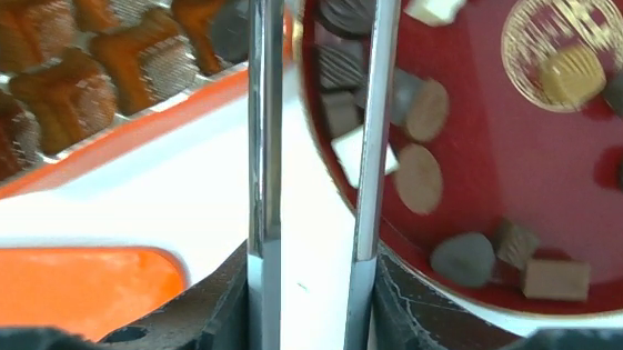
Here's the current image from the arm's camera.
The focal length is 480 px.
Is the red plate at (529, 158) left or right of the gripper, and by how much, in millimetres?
123 millimetres right to line up with the red plate at (529, 158).
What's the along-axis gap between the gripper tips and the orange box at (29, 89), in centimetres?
Roughly 10.7 centimetres.
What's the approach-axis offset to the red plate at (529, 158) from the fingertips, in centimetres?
The red plate at (529, 158): 10.5 centimetres.
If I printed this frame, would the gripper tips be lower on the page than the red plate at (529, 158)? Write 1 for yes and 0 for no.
1.
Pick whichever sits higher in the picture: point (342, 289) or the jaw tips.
The jaw tips are higher in the picture.
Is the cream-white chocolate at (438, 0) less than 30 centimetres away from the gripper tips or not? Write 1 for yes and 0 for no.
1
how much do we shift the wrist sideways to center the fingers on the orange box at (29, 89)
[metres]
Should be 0.142 metres left.
